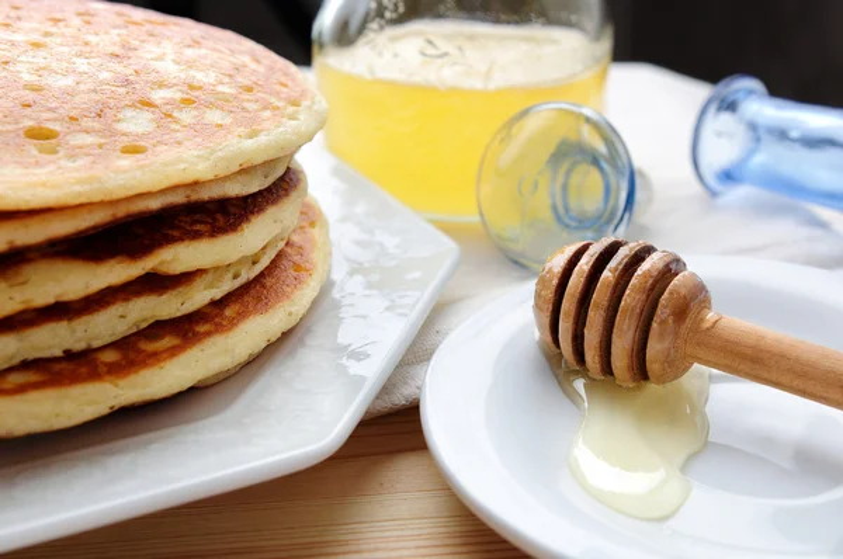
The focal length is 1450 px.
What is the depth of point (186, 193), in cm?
34.7
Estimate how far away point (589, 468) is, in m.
0.338
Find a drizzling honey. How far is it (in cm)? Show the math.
Location: (635, 438)
Endpoints: (557, 353), (680, 506)
Size in pixels = √((680 - 557)² + (506 - 353)²) = 196 px
Actual size ≈ 4.7 cm
Depth = focal length × actual size / size in pixels = 1450 × 4.7 / 196 = 34.8 cm
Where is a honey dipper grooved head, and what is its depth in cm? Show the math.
Location: (620, 309)
Endpoints: (536, 287), (689, 327)
Size in pixels = √((689 - 536)² + (327 - 287)²) = 158 px
Actual size ≈ 3.9 cm
Depth = focal length × actual size / size in pixels = 1450 × 3.9 / 158 = 35.8 cm
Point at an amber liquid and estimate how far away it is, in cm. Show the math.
Location: (447, 100)
Endpoints: (326, 139), (610, 47)
Size in pixels = √((610 - 326)² + (139 - 47)²) = 299 px
Actual size ≈ 10.0 cm
Depth = focal length × actual size / size in pixels = 1450 × 10.0 / 299 = 48.5 cm
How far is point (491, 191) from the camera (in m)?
0.463
